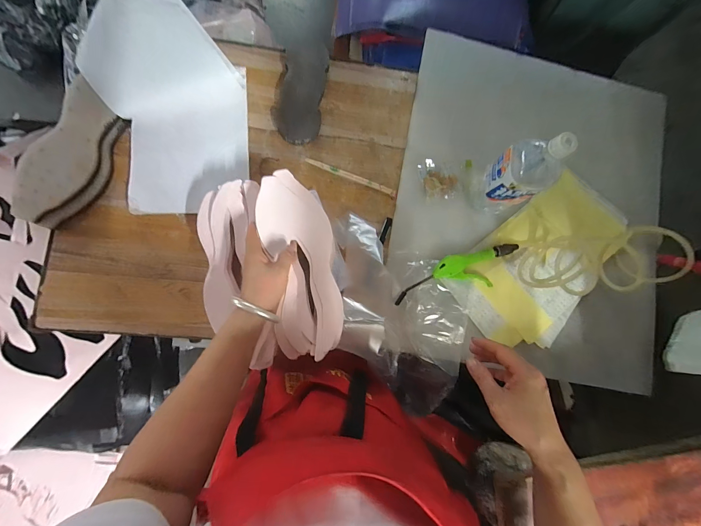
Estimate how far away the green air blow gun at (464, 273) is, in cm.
58.2
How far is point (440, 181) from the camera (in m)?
0.60
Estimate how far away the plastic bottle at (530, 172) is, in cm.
51.5
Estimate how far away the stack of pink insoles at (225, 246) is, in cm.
45.9
